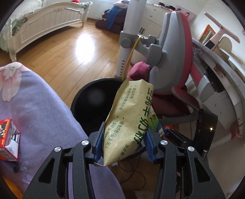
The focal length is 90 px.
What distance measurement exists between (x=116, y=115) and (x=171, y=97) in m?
0.378

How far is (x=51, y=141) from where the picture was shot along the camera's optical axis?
0.275 ft

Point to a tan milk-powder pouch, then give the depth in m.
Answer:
(130, 119), 0.111 m

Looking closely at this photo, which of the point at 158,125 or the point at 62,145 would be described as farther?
the point at 158,125

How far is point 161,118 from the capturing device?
462 millimetres

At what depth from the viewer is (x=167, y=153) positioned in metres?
0.063

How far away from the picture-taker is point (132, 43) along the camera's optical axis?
36.3 centimetres

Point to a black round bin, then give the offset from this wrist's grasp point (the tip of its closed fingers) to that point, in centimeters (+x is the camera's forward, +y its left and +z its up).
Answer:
(90, 98), offset (19.5, 11.6, 5.0)

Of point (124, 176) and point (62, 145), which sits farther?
point (124, 176)

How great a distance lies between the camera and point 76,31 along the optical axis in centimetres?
134.6

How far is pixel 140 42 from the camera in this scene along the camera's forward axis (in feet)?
1.152

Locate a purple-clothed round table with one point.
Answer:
(38, 107)

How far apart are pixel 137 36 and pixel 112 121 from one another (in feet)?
1.421

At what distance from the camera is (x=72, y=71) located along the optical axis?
822mm

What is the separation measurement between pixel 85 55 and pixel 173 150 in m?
1.253

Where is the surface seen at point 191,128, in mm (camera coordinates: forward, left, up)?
(559, -513, -195)

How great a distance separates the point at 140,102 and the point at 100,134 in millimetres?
65

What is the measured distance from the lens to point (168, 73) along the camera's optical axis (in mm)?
315

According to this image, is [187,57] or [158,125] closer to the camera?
[158,125]

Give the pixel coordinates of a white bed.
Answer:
(46, 26)

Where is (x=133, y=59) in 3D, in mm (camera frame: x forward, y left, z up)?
(1232, -143, 606)
